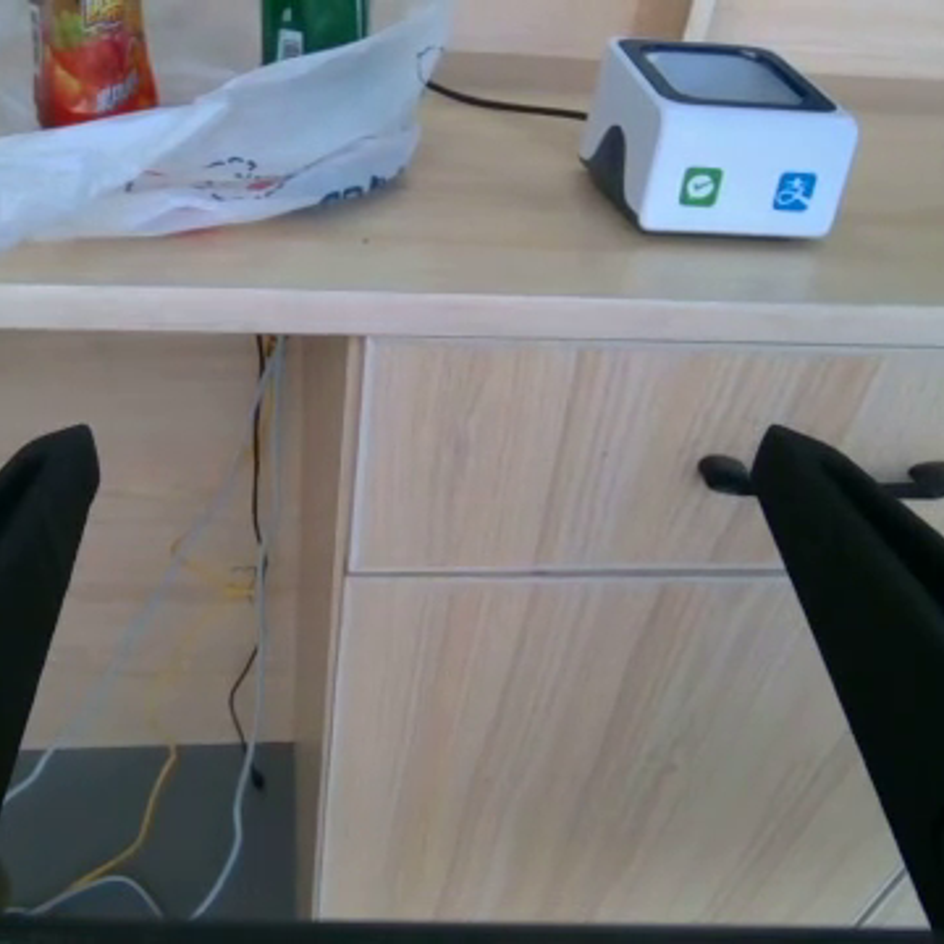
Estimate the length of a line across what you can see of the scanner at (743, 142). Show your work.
Actual size ≈ 13.1 cm
Edges: (584, 131), (856, 150)
Size in the image = √((856 − 584)² + (150 − 131)²) = 273 px
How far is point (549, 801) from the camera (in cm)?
58.3
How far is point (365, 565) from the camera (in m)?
0.438
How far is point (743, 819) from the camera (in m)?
0.634
